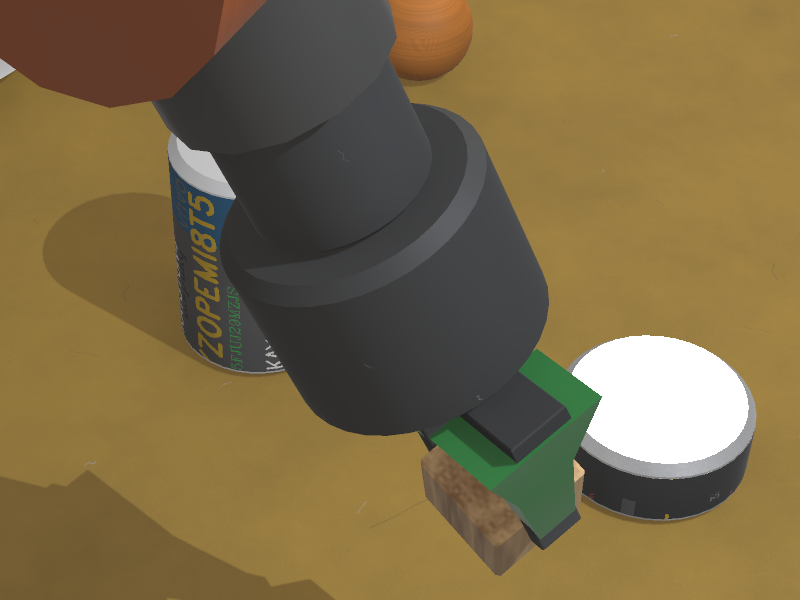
What's the z-distance of the can seen at x=663, y=428 from the camera (centimetres)?

76.8

need distance the point at x=169, y=233 to the can seen at x=663, y=428
I need it in centimetres.

28.0

What's the depth of the point at x=346, y=54 in this frame (centimetres)?

45.9

How far would I have to move to get from the point at x=346, y=54 to the point at x=238, y=307 in a straight line (centimetres)?

35.6

Quick one: depth of the point at x=169, y=233 (centimetres)?

90.9

Find the depth of the point at x=266, y=200. I need it in centimetres.

48.8

I'd like the distance from the camera to the point at x=658, y=355. I need it in centimetres.

80.0

Would you say the point at x=238, y=307 lies more than 150 centimetres from where the camera is? Write 1 for yes and 0 for no.

0

